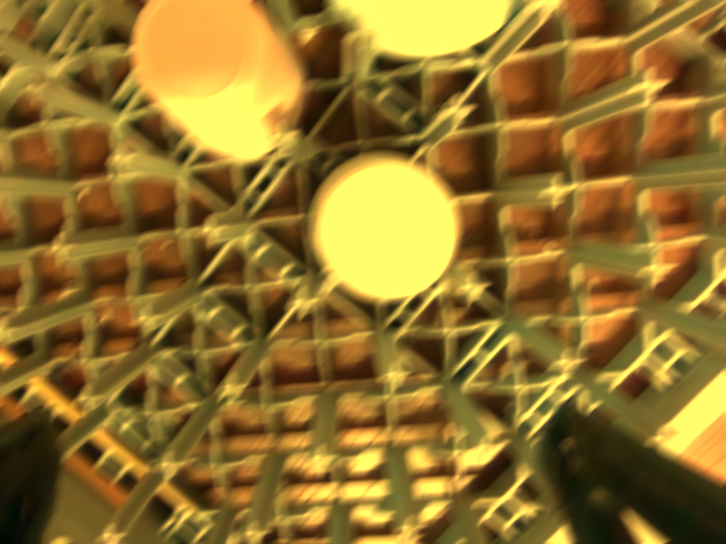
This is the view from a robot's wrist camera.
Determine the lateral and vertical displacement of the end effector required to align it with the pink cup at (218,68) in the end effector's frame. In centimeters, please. 3.0 centimeters to the left, 6.3 centimeters up.
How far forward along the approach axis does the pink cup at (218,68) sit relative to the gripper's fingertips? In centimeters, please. Around 13.7 centimeters.
